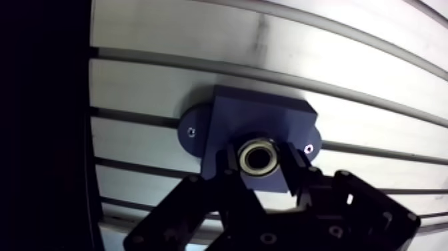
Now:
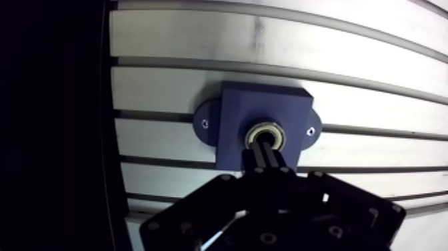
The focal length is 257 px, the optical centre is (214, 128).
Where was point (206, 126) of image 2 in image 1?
[192, 135]
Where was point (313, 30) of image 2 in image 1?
[323, 36]
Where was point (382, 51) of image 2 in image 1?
[393, 67]
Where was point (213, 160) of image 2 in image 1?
[198, 171]
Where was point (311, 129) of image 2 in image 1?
[309, 146]
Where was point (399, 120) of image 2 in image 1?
[401, 141]
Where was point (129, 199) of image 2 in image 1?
[103, 204]
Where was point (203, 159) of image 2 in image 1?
[187, 170]
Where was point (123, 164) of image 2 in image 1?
[97, 167]
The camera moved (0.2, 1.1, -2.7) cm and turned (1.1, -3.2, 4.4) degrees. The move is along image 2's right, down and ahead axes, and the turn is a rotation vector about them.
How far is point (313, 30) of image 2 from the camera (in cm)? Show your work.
Same point in image 1: (323, 36)
Lens distortion: too large to triangulate
Estimated depth ≈ 19.5 cm
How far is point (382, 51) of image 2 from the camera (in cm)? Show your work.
Same point in image 1: (393, 67)
Lens distortion: too large to triangulate
Estimated depth ≈ 19.9 cm
